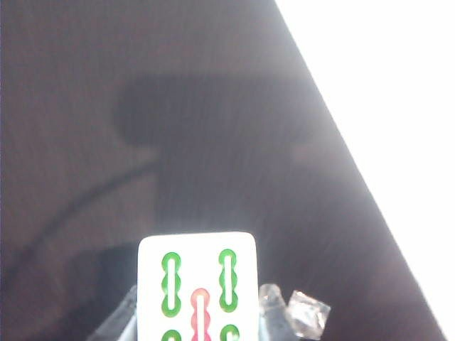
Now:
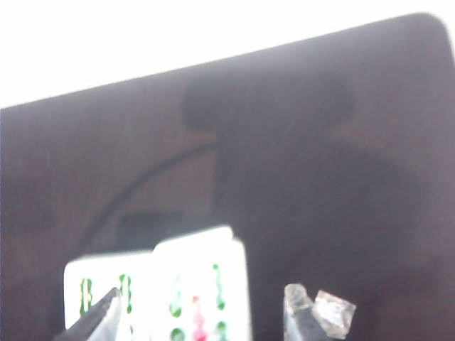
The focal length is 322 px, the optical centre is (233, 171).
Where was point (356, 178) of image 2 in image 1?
[103, 46]
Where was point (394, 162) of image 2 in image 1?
[150, 21]
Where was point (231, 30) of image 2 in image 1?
out of view
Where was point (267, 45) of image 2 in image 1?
out of view
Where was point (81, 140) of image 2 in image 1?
out of view
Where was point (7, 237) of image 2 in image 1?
out of view
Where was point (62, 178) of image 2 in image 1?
out of view
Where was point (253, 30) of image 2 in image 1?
out of view
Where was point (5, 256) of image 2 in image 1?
out of view
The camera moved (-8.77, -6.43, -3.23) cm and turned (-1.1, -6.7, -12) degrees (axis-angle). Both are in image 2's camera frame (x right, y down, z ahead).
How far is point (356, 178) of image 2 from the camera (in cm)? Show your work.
Same point in image 1: (103, 46)
Lens distortion: small
Without the rotation = (103, 46) rotated by (1.1, 6.7, 12) degrees = (172, 23)
Parallax in x = 172 - 356 = -184 px
Pixels from centre = 172 - 233 = -61 px
Depth = (focal length × move right - pixels from centre × move ahead) / parallax = (322 × (-8.77) - (-61) × (-3.23)) / (-184) = (-2823.94 - 197.03) / (-184) = -3020.97 / (-184) = 16.4 cm
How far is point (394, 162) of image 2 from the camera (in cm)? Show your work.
Same point in image 1: (150, 21)
Lens distortion: small
Without the rotation = (150, 21) rotated by (1.1, 6.7, 12) degrees = (221, 6)
Parallax in x = 221 - 394 = -173 px
Pixels from centre = 221 - 233 = -12 px
Depth = (focal length × move right - pixels from centre × move ahead) / parallax = (322 × (-8.77) - (-12) × (-3.23)) / (-173) = (-2823.94 - 38.76) / (-173) = -2862.7 / (-173) = 16.5 cm
